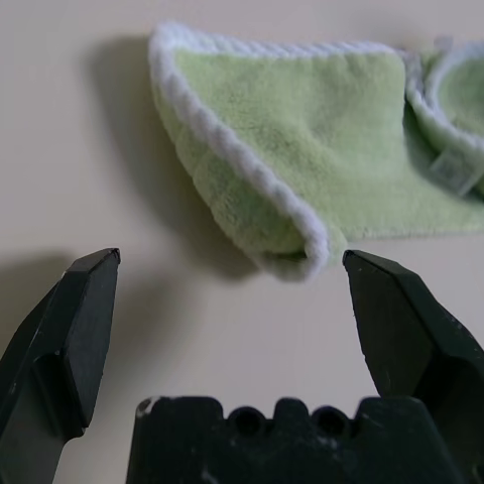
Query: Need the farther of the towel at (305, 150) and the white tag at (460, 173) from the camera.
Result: the white tag
